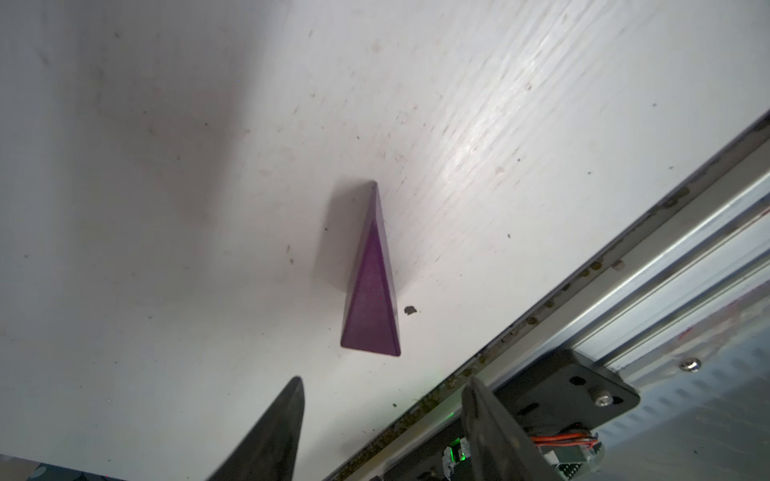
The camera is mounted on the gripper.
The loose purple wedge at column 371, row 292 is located 1.2 inches from the end effector's fingertips.
